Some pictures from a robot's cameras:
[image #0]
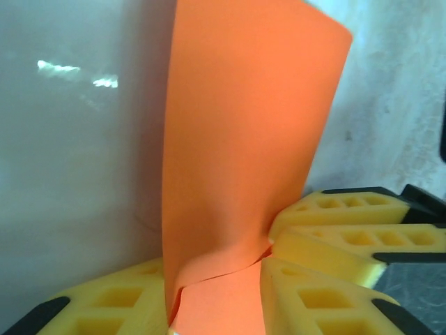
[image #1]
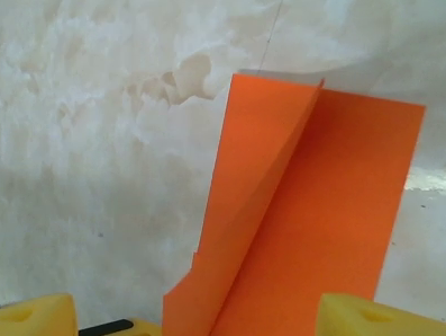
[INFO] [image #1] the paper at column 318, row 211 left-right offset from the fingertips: 5 centimeters right
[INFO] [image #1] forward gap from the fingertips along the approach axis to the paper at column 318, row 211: 9 centimeters
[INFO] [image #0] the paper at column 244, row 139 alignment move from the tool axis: 1 centimeter right, then 4 centimeters up
